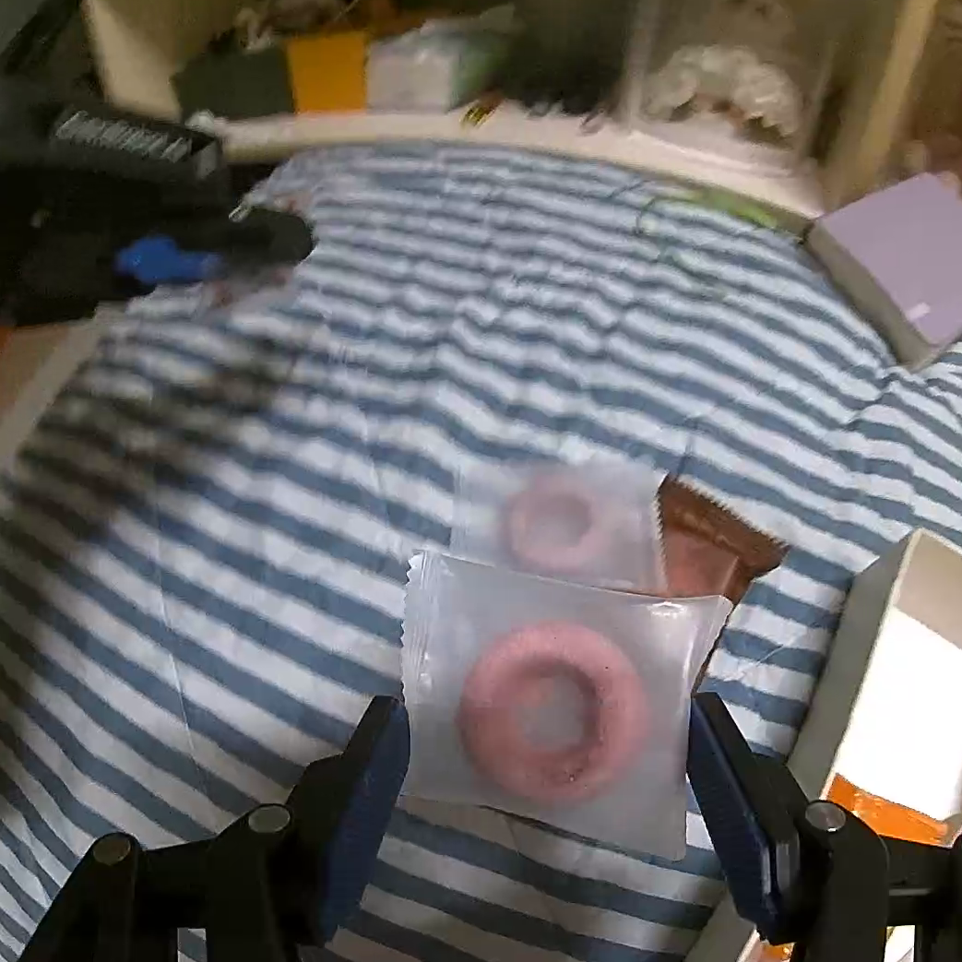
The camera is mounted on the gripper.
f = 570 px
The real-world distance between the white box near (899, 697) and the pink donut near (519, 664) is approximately seventeen centimetres.
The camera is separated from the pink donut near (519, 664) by thirteen centimetres.
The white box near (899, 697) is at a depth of twenty centimetres.
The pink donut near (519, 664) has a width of four centimetres.
